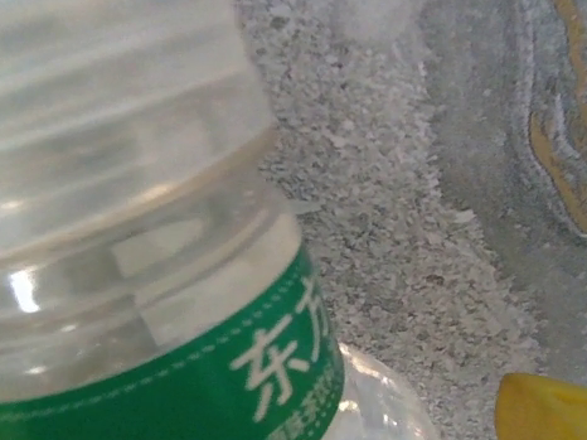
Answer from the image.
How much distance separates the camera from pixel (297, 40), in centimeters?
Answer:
7.6 centimeters
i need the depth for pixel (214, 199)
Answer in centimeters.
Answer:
7.1 centimeters
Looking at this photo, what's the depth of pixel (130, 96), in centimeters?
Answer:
6.7 centimeters
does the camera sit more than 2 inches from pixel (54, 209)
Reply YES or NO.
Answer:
YES
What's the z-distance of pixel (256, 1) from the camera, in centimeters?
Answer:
7.4 centimeters
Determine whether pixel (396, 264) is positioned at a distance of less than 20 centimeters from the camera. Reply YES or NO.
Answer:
YES
